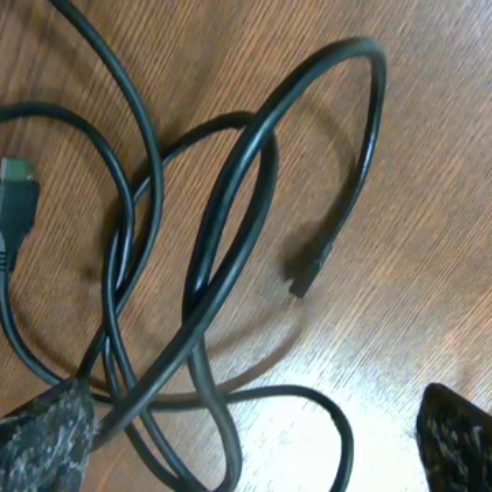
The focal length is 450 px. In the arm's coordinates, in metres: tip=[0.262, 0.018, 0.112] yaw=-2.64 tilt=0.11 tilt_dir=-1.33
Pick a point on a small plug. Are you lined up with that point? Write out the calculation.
Small plug: pixel (10, 190)
Where the gripper would land: (255, 227)
Gap right in the picture ≈ -0.103 m
Gap up in the picture ≈ 0.022 m
Picture right, in the arm's axes = (cos(yaw), sin(yaw)) = (cos(-2.64), sin(-2.64)) = (-0.877, -0.481)
Picture up, in the arm's axes = (-sin(yaw), cos(yaw)) = (0.481, -0.877)
Move = gap right × picture right + gap up × picture up = -0.103 × (-0.877, -0.481) + 0.022 × (0.481, -0.877) = (0.101, 0.030) m
New position = tip + move = (0.262, 0.018) + (0.101, 0.030) = (0.363, 0.048) m
Length of the move = √(0.101² + 0.030²) = 0.105 m
Lined up (within 0.02 m)? 0.105 ≥ 0.02, so no
